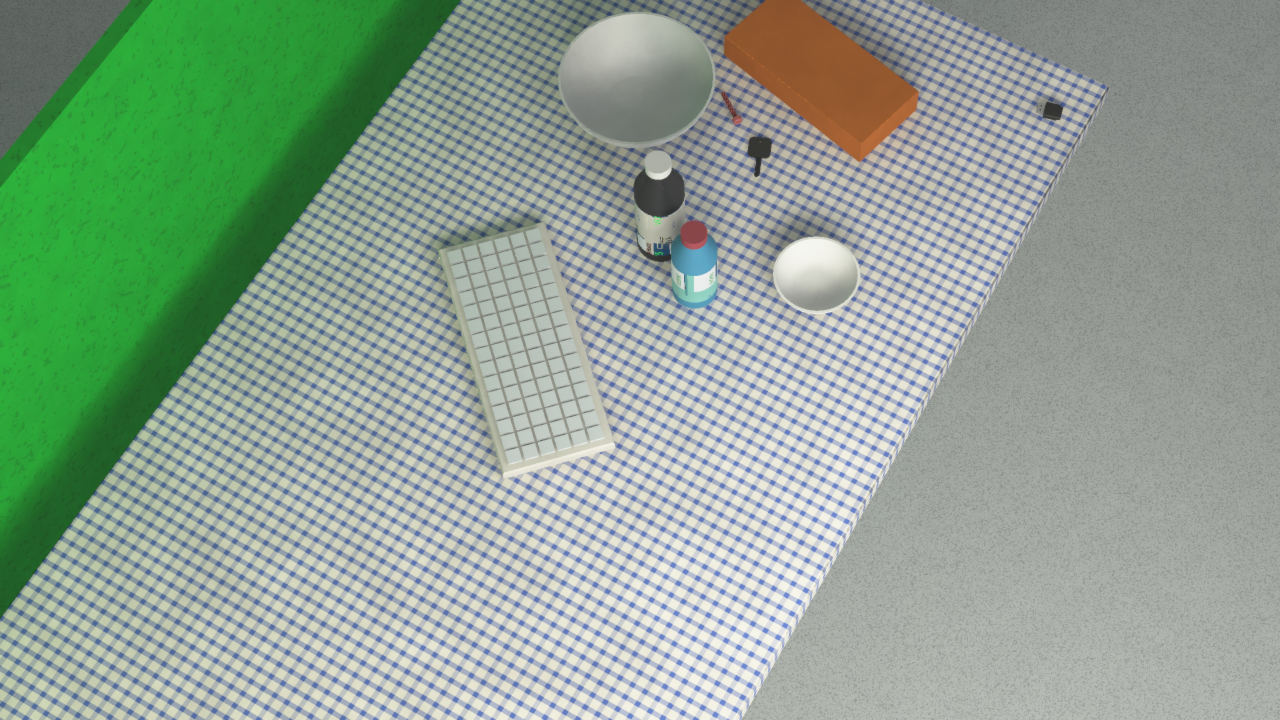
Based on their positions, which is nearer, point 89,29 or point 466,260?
point 466,260

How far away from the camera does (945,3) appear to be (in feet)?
11.841

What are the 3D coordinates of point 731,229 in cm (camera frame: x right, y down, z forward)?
(10.8, -15.4, 270.1)

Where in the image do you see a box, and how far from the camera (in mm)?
(821,74), 2743 mm

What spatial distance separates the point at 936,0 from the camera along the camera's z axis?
11.851 ft

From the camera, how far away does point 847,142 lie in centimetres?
272.2

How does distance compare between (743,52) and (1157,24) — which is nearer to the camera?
(743,52)

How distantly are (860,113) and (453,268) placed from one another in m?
0.515

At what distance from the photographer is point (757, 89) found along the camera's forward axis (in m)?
2.786

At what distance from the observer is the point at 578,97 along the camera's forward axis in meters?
2.762

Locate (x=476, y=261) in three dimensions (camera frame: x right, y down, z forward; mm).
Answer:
(-190, -115, 2672)

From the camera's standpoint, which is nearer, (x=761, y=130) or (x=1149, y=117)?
(x=761, y=130)

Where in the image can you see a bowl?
[636,79]

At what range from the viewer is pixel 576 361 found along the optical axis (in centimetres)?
261.1

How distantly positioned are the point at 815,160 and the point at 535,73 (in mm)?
362

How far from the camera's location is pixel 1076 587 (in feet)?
10.405

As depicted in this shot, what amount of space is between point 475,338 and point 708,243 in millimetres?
292

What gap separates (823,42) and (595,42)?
27.5 centimetres

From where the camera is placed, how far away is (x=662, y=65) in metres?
2.793
